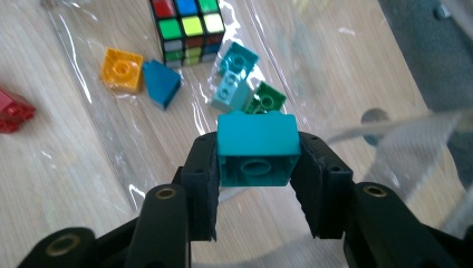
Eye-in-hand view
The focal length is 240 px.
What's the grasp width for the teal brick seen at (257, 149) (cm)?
2.8 centimeters wide.
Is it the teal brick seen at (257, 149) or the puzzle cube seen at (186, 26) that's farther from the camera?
I think the puzzle cube.
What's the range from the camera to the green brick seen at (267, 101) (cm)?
About 24.6 centimeters.
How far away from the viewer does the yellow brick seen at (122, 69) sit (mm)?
Somewhere near 220 millimeters.
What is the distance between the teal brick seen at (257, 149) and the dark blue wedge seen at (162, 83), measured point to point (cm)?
I'd say 15.7 centimeters.
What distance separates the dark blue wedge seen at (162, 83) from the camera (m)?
I'd estimate 0.214 meters.
